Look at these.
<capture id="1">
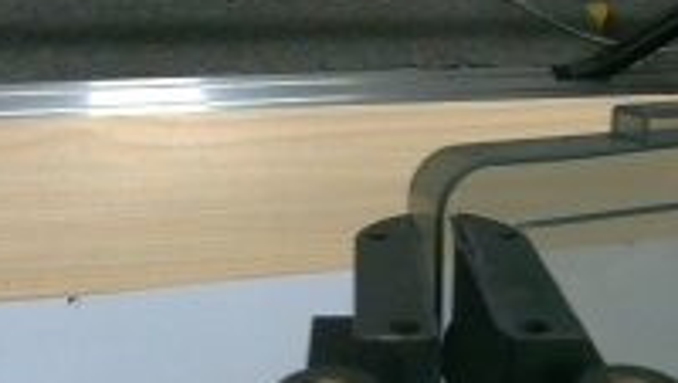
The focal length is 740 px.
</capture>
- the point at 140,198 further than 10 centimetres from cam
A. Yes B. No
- A. Yes
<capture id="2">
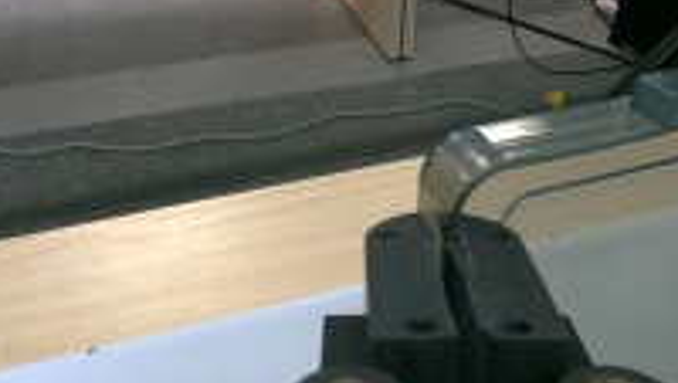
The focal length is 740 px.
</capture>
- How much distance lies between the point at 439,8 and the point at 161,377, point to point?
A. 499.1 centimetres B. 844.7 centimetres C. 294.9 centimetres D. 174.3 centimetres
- D. 174.3 centimetres
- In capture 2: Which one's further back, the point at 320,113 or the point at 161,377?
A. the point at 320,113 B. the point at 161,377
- A. the point at 320,113
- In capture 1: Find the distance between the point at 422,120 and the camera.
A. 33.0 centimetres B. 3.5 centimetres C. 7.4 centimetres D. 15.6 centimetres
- A. 33.0 centimetres
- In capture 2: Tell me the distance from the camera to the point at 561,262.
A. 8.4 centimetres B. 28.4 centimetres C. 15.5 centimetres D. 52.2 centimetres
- C. 15.5 centimetres
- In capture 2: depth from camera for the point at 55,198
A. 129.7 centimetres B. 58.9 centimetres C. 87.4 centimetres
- A. 129.7 centimetres
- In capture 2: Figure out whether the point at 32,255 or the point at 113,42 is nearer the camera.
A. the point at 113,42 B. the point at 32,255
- B. the point at 32,255
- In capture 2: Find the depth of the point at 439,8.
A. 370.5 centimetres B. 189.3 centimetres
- B. 189.3 centimetres
